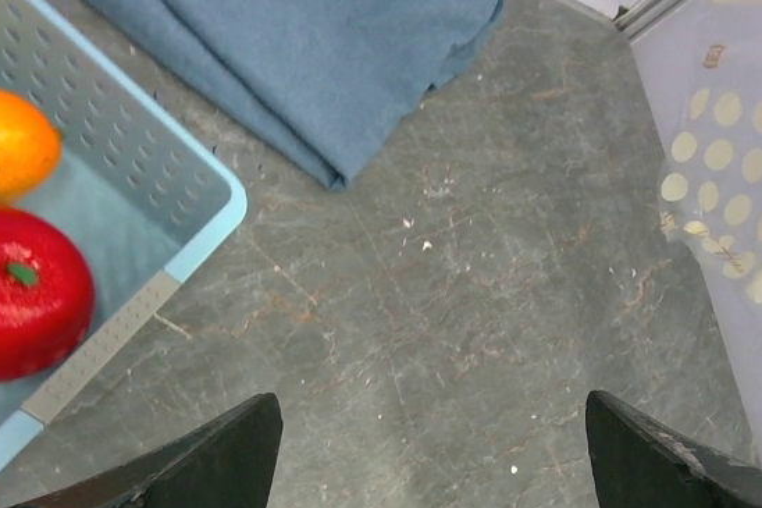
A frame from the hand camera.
**If the gripper sweeps from the far left of the camera view to the far right, does it pass the yellow fruit at (22, 145) before or after passing its current position?**
Before

**To make more packing room between the gripper and the red fruit at (38, 279), which direction should the red fruit at (38, 279) be pushed, as seen from the camera, right or left?**
Left

